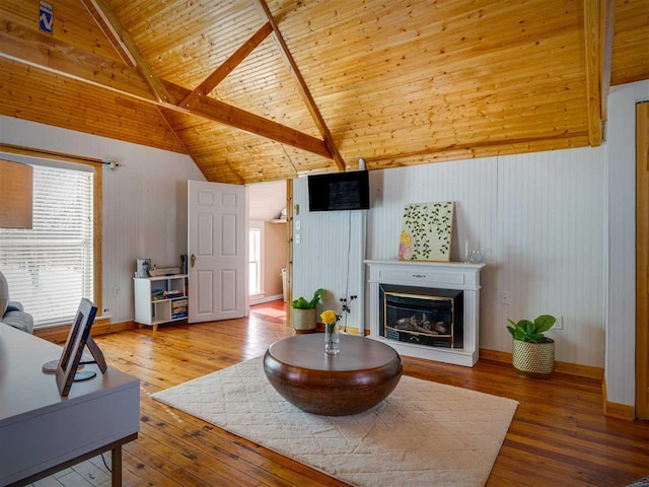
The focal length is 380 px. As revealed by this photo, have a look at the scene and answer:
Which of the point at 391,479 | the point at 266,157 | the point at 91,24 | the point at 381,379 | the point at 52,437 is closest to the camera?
the point at 52,437

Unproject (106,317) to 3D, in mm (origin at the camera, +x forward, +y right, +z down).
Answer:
(5094, -2943, 995)

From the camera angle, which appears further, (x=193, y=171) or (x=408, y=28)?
(x=193, y=171)

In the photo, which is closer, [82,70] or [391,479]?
[391,479]

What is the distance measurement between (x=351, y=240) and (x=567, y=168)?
99.1 inches

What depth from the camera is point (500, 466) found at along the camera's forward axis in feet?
6.98

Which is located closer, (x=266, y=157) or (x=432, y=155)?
(x=432, y=155)

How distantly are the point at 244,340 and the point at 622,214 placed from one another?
3995 mm

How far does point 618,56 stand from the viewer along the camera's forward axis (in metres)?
2.73

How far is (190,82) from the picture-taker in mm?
4902

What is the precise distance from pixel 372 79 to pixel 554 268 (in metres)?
2.64

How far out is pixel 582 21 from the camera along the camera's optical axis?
111 inches

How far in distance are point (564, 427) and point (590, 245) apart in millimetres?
1811

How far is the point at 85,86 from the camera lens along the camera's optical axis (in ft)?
15.1

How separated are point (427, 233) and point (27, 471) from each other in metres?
3.95

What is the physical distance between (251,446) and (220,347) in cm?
223

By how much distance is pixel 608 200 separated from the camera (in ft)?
9.09

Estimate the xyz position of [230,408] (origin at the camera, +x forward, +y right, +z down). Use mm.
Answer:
(2805, -699, 1227)

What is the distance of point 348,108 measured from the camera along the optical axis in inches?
170

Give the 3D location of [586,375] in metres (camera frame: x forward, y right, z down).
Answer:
(3.55, 2.47, 1.25)

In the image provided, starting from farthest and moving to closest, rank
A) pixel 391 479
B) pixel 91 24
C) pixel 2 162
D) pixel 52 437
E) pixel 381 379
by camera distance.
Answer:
1. pixel 91 24
2. pixel 381 379
3. pixel 391 479
4. pixel 2 162
5. pixel 52 437

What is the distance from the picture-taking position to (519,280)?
12.8 feet

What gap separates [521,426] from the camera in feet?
8.48
